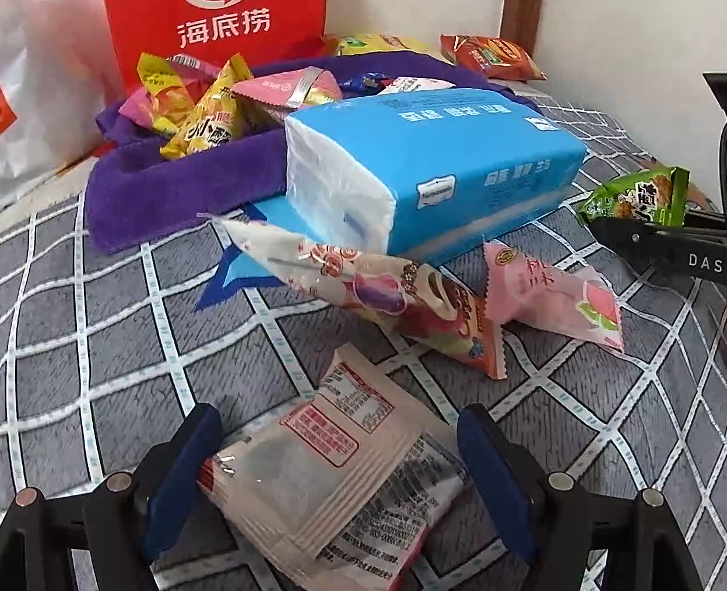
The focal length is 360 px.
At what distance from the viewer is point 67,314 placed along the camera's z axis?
131 millimetres

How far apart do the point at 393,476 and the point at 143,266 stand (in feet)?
0.50

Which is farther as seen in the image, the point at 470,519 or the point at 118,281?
the point at 118,281

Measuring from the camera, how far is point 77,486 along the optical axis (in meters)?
0.08

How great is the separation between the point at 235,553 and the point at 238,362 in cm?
6.9

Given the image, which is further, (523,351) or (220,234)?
(220,234)

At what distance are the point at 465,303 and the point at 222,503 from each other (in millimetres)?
108

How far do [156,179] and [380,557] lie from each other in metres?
0.19

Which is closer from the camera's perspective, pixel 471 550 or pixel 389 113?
pixel 471 550

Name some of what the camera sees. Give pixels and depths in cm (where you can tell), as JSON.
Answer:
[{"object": "pink peach packet", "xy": [561, 294], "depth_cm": 12.7}, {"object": "long colourful packet", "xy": [375, 288], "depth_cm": 11.7}, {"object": "grey checked bedspread", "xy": [25, 329]}, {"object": "purple towel", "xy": [182, 183], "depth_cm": 16.1}, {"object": "blue tissue pack", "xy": [433, 166], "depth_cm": 12.3}]

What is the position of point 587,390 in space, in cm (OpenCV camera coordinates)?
(9.3, 3.7, 12.3)

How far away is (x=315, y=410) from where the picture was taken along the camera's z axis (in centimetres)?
10.6

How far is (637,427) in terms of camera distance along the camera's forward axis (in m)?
0.11

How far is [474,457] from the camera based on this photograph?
92mm

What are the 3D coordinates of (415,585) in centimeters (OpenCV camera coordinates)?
(1.7, 8.1, 7.6)

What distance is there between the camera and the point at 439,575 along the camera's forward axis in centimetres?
7.8

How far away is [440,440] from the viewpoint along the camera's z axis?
0.354 ft

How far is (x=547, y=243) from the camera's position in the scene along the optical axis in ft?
0.61
